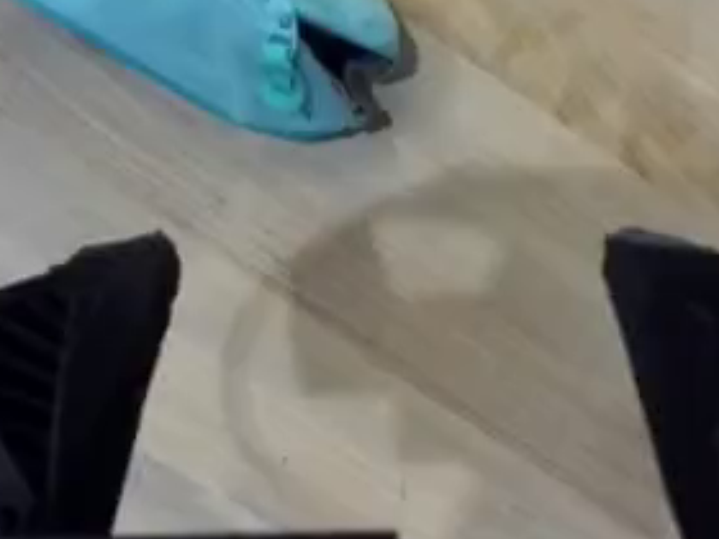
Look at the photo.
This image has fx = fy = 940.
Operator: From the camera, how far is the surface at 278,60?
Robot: 34 centimetres
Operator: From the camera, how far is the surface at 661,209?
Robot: 42 centimetres
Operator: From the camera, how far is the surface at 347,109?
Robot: 37 centimetres
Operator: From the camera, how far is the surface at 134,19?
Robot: 37 centimetres
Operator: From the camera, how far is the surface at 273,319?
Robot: 43 centimetres
